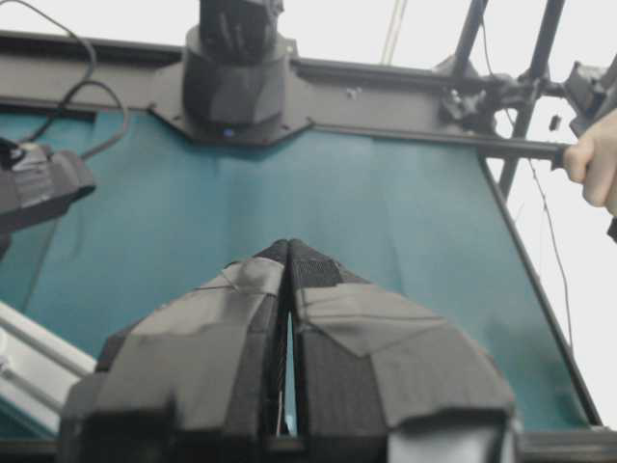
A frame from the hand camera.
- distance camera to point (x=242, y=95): 68.7 cm.
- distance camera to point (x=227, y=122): 70.8 cm.
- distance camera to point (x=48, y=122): 69.0 cm.
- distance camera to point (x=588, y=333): 57.5 cm.
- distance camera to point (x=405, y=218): 66.5 cm.
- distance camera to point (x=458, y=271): 61.4 cm.
